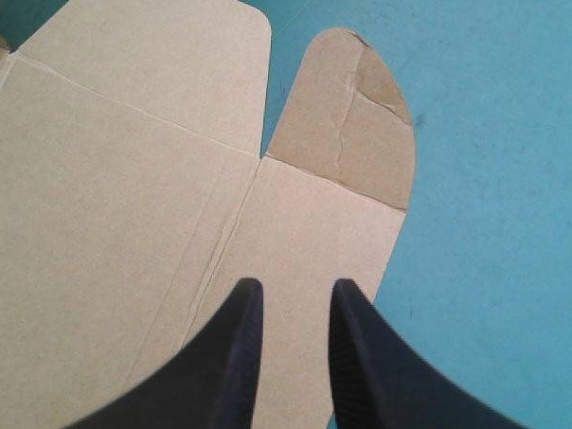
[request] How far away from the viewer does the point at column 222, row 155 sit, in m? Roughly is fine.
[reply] 0.31 m.
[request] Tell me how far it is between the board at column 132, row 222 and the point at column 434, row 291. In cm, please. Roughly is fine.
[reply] 19 cm.
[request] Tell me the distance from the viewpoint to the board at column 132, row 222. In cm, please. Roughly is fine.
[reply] 30 cm.
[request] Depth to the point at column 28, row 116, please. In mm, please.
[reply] 311 mm.
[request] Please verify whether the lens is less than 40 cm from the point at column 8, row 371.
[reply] Yes.
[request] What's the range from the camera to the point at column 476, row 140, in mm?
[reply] 301 mm.
